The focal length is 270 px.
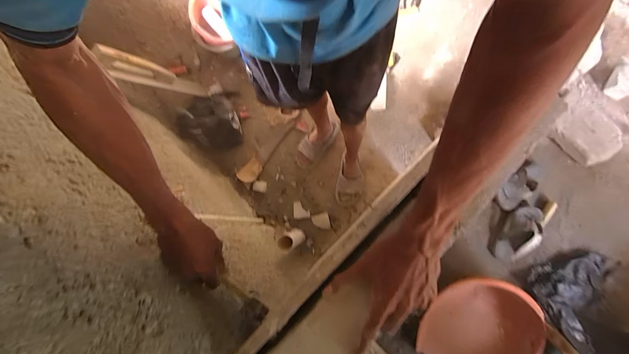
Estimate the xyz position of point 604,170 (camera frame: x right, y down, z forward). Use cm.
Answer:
(136.9, -3.2, 125.7)

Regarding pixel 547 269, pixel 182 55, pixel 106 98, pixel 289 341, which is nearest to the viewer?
pixel 106 98

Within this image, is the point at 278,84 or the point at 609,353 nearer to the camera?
the point at 278,84

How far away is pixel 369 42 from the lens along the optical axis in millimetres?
503

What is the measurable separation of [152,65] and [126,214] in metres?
0.95

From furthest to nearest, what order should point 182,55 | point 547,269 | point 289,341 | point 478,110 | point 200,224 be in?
1. point 182,55
2. point 547,269
3. point 200,224
4. point 289,341
5. point 478,110

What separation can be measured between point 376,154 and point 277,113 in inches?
21.07

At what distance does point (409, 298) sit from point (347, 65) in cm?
44.4

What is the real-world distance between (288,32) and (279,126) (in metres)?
0.92

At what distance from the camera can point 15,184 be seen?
32.5 cm

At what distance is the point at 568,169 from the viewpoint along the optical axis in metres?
1.24

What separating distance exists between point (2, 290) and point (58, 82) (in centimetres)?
20.1

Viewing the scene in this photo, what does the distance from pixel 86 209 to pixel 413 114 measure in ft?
4.28

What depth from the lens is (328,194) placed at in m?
1.28

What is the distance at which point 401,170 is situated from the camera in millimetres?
1271

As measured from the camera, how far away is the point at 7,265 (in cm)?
24.3

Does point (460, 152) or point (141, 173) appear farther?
point (141, 173)

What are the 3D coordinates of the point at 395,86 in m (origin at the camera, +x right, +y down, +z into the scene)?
(0.420, -0.470, 1.381)

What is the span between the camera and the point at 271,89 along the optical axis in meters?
0.66

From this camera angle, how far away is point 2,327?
0.681 feet

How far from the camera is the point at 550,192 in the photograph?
124.2cm

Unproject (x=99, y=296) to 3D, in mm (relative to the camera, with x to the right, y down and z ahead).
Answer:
(-238, 132, 295)
